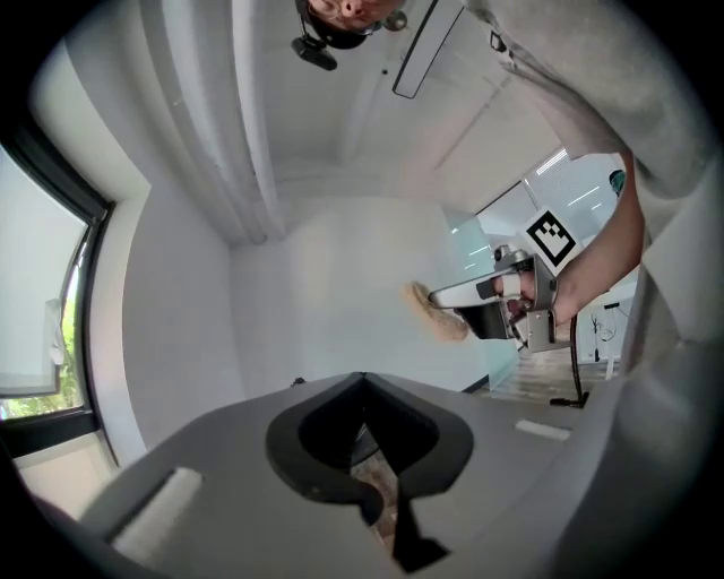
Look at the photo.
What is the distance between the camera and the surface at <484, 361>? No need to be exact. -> 63 inches
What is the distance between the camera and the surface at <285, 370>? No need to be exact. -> 46 inches
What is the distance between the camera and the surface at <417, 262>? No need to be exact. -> 69 inches
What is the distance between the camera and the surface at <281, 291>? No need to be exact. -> 52 inches
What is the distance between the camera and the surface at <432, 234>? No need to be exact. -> 76 inches
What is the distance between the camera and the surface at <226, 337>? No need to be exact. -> 42 inches
